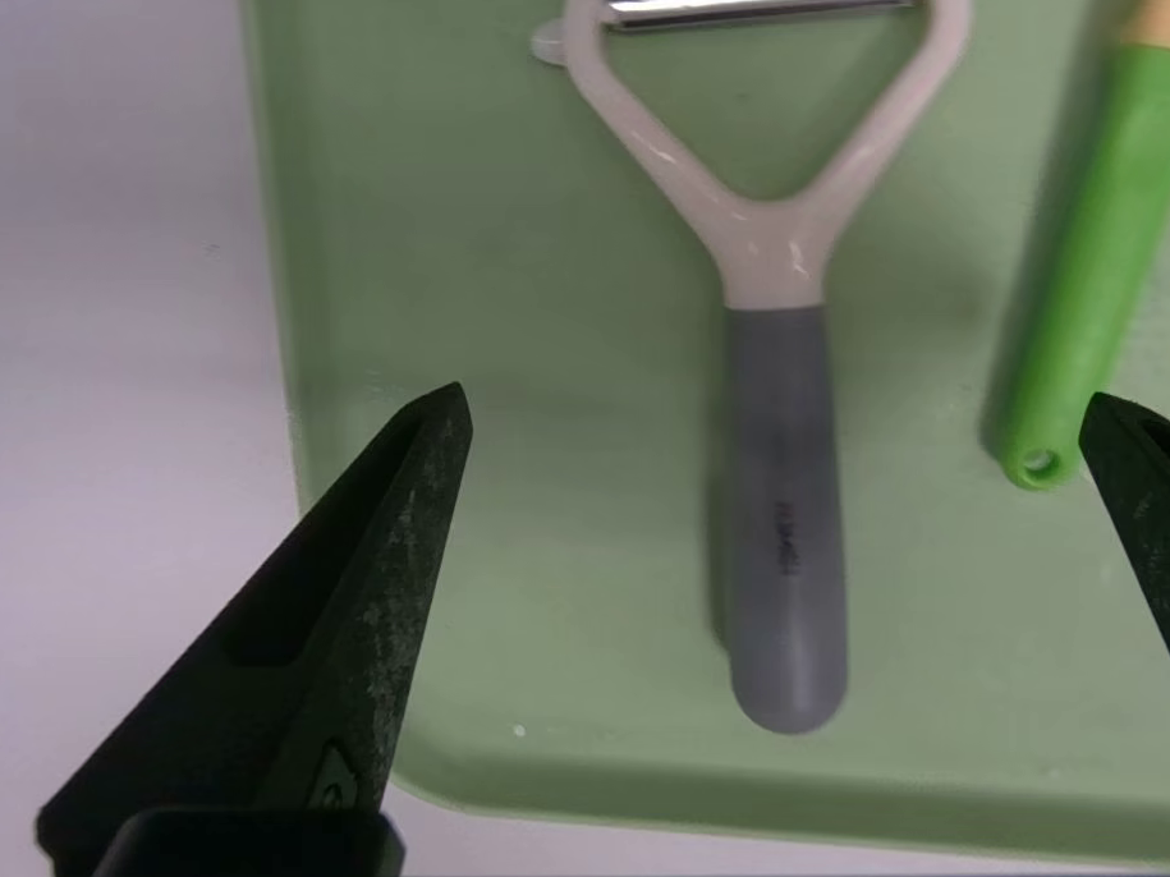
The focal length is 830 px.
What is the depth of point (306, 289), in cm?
15.8
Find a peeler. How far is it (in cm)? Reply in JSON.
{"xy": [781, 524], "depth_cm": 14.6}
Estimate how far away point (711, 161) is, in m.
0.146
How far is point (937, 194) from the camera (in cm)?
14.6
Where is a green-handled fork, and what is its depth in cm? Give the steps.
Location: (1102, 269)
Endpoints: (1066, 208), (1161, 239)
Span in pixels = sqrt((1161 - 1066)**2 + (239 - 208)**2) = 100 px
Real span ~ 1.6 cm
Distance from the camera = focal length * real span / span in pixels = 830 * 1.6 / 100 = 13.3 cm
